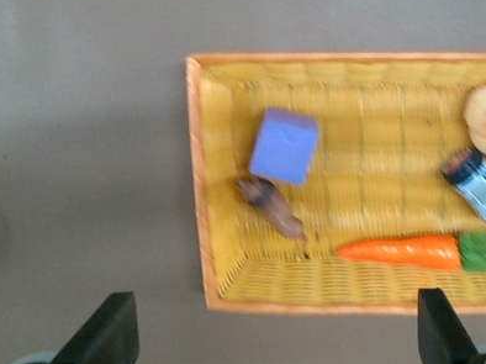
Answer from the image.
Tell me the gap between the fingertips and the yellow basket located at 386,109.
~0.413 m.
